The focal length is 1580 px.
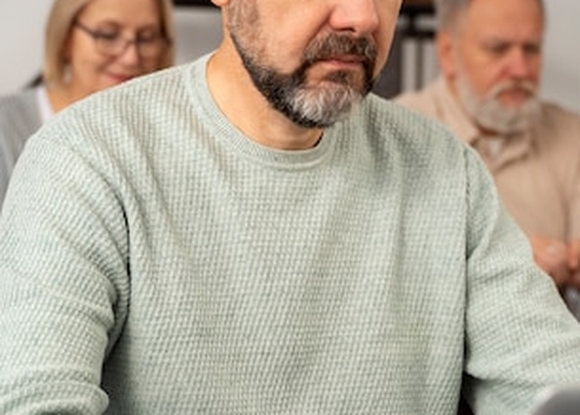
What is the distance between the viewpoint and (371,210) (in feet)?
5.22

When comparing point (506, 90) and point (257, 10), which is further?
point (506, 90)

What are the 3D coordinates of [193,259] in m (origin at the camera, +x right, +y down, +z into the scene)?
(-0.09, 0.05, 1.49)

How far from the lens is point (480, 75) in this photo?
3417 mm

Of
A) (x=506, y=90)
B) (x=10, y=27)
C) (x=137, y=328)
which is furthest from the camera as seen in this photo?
(x=10, y=27)

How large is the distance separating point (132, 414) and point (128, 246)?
0.50 feet

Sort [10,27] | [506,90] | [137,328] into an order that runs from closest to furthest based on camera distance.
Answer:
[137,328] → [506,90] → [10,27]

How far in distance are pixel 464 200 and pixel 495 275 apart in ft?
0.29

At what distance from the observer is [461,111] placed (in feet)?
11.4

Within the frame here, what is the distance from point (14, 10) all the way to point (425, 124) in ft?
8.23

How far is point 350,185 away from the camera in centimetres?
159

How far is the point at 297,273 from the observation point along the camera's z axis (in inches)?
60.0

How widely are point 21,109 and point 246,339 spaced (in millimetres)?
1740

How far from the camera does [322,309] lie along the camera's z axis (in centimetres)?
153

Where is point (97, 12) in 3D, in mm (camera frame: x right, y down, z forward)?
(-382, -388, 3161)

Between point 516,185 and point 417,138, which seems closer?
point 417,138

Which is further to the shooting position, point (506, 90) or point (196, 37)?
point (196, 37)

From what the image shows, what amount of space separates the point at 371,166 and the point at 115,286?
0.33 metres

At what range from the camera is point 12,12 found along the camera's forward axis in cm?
403

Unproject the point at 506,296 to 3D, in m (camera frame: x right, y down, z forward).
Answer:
(0.22, 0.09, 1.59)

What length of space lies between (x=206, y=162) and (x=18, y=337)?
308 millimetres

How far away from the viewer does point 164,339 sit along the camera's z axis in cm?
146

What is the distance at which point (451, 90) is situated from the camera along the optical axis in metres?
3.54
